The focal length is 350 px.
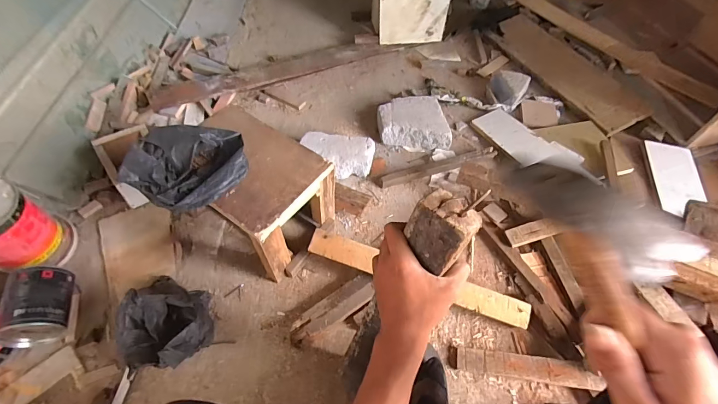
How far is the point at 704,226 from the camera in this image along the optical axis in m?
0.81

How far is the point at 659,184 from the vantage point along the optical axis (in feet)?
3.22

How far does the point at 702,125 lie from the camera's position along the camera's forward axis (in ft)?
3.49

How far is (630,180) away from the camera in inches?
37.14

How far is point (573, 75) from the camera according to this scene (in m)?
1.25

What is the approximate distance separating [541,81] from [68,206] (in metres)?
1.55

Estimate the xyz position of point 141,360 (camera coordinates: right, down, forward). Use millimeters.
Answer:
(-400, 290, 636)

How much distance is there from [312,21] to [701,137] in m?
1.42

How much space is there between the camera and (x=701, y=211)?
0.84m

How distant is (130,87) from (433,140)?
0.98 meters

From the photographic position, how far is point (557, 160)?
0.97 meters

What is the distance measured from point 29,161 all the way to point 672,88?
1.91m

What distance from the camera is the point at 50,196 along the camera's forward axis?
34.48 inches

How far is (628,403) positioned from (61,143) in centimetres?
123.7

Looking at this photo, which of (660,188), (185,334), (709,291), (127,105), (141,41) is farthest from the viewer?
(141,41)

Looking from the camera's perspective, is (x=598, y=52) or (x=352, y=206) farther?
(x=598, y=52)

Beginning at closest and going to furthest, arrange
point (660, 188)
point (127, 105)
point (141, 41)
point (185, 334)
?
point (185, 334) < point (660, 188) < point (127, 105) < point (141, 41)

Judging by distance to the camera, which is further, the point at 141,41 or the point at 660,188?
the point at 141,41

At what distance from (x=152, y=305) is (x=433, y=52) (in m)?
1.27

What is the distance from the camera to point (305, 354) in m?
0.71

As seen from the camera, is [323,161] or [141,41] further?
[141,41]

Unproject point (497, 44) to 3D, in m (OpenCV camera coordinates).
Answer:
(0.555, -0.632, 1.388)

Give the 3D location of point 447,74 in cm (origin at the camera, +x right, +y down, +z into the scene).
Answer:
(32.8, -47.4, 128.6)
